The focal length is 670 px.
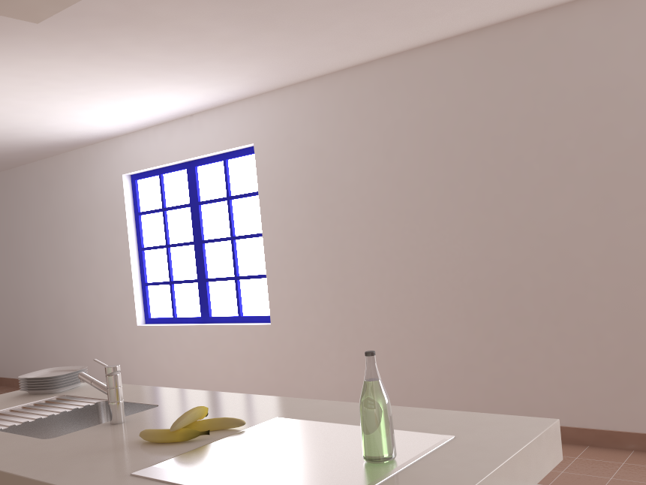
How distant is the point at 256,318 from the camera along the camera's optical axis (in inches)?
215

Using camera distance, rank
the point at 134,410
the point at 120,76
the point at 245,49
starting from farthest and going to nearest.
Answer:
the point at 120,76 > the point at 245,49 > the point at 134,410

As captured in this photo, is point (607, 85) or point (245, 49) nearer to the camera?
point (607, 85)

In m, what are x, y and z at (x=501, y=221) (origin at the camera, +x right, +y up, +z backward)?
(1.08, 0.12, -4.04)

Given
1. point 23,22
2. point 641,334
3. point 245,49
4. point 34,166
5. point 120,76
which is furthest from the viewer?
point 34,166

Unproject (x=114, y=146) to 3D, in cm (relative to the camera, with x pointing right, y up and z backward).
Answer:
(-198, 91, -636)

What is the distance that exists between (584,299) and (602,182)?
0.66 metres

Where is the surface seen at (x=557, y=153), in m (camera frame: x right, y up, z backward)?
(1.34, 0.51, -3.81)

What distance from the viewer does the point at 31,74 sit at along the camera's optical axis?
413 centimetres

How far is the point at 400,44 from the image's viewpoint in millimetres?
4224

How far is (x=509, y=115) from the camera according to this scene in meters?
3.97

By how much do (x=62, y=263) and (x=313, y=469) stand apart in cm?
627

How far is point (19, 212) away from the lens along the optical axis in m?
7.49

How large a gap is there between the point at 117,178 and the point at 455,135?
3.52 meters

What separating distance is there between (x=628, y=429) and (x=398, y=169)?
6.88ft

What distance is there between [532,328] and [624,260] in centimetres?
66

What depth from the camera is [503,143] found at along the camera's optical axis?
4006mm

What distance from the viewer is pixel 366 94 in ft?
15.0

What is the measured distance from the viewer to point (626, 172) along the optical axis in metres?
3.59

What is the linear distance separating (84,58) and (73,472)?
2.99 m

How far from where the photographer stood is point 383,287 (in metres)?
4.58

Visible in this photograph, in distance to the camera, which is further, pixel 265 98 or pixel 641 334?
pixel 265 98

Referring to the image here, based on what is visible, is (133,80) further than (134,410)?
Yes
